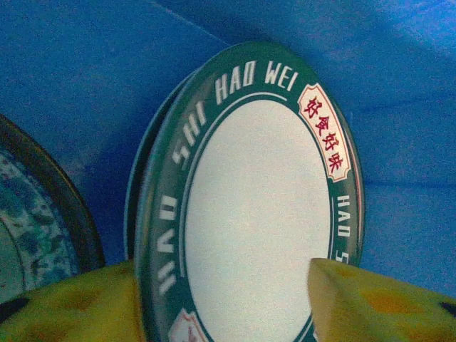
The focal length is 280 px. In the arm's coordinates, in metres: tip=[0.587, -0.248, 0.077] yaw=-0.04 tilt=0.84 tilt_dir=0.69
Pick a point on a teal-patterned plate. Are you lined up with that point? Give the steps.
Teal-patterned plate: at (28, 221)
Where the gripper would land if lowered vertically: (192, 256)
Gap right in the picture ≈ -0.055 m
Gap up in the picture ≈ 0.017 m
Picture right, in the arm's axes = (cos(yaw), sin(yaw)) = (cos(-0.04), sin(-0.04)) = (0.999, -0.040)
Picture up, in the arm's axes = (-sin(yaw), cos(yaw)) = (0.040, 0.999)
Move = gap right · picture right + gap up · picture up = -0.055 · (0.999, -0.040) + 0.017 · (0.040, 0.999) = (-0.054, 0.019) m
Goal = tip + move = (0.587, -0.248) + (-0.054, 0.019) = (0.533, -0.229) m
Distance to move = √((-0.054)² + 0.019²) = 0.057 m
Lined up (within 0.02 m)? 0.057 ≥ 0.02, so no
